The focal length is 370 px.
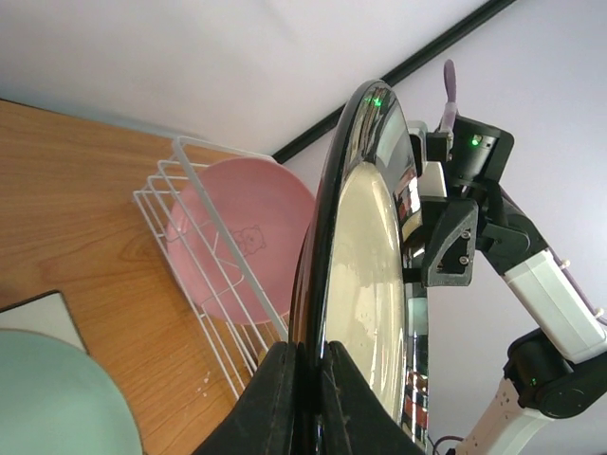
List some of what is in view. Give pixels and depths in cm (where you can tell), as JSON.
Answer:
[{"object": "pink plate", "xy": [248, 238], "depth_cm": 46.1}, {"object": "rack", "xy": [180, 190]}]

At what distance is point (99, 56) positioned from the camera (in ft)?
1.374

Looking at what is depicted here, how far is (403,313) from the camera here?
24.4cm

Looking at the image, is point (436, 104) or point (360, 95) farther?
point (436, 104)

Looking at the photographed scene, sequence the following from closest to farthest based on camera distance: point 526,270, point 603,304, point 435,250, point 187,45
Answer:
point 435,250 < point 526,270 < point 187,45 < point 603,304

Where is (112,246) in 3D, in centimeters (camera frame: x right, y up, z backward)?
(-20.7, -2.0, -40.6)

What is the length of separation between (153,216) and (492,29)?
86.1 centimetres

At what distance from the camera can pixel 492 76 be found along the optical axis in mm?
860

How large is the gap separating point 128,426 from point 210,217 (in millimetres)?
232

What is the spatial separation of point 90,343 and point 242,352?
0.214 metres

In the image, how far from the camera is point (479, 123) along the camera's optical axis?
34.2 centimetres

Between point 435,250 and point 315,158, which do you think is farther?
point 315,158

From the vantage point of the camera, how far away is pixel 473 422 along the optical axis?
91.6cm

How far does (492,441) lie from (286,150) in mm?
777

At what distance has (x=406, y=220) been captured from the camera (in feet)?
0.796

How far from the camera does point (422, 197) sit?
1.029 ft

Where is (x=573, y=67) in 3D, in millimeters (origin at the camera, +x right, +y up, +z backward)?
(599, 353, -806)

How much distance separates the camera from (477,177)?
362 millimetres
